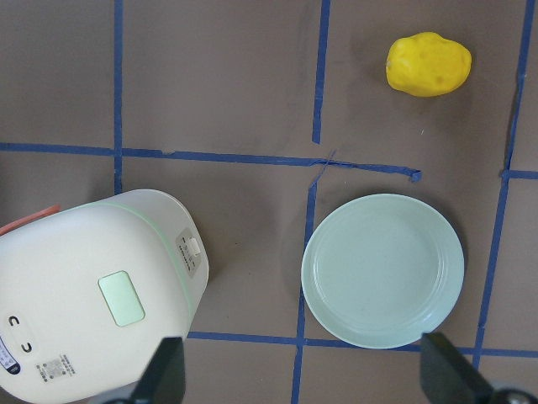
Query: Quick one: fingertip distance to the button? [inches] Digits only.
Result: 8.4
